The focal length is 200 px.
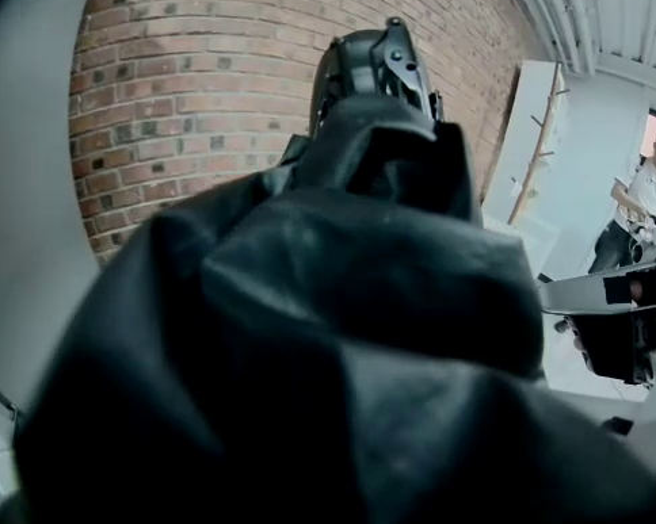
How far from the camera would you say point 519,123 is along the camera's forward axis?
860 millimetres

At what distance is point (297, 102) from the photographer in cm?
56.0

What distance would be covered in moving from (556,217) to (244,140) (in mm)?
2866

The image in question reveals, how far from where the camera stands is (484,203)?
1.251 metres

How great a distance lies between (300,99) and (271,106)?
9.2 centimetres

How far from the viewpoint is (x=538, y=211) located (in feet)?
5.065

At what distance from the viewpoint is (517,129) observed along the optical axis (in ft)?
2.918

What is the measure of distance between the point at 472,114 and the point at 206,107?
4.197ft

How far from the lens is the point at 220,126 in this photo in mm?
513

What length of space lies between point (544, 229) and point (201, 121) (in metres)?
1.805

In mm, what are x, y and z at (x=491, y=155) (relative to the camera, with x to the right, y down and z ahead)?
(1149, -816, 1104)

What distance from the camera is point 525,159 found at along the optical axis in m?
0.901

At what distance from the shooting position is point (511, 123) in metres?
0.910

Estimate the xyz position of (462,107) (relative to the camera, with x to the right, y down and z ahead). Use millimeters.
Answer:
(678, -856, 800)

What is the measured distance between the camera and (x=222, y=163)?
1.870 ft

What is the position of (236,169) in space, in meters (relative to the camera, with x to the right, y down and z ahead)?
(-0.287, -0.280, 0.598)
